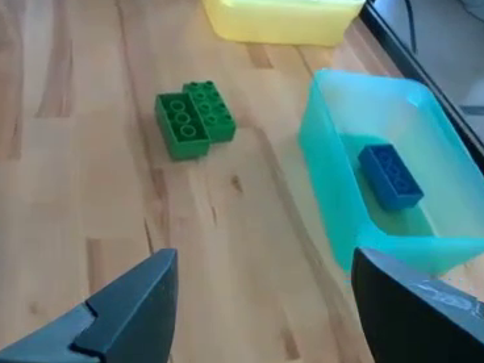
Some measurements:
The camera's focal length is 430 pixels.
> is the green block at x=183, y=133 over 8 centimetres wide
no
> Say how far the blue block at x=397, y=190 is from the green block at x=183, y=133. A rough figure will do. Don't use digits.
nineteen centimetres
